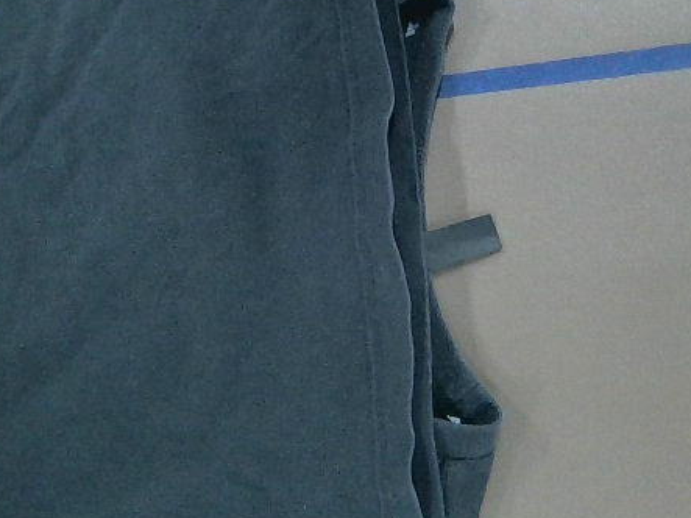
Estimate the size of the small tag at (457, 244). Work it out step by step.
Real size ≈ 3.1 cm
Endpoints: (427, 255), (496, 231)
Size in pixels = √((496 - 427)² + (255 - 231)²) = 73 px
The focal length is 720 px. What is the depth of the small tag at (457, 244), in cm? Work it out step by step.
Distance = focal length × real size / size in pixels = 720 × 3.1 / 73 = 30.6 cm
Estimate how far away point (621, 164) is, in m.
0.290
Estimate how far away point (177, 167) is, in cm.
35.1
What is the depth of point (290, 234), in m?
0.330
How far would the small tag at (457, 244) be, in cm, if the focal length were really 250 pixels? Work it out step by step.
Distance = focal length × real size / size in pixels = 250 × 3.1 / 73 = 10.6 cm
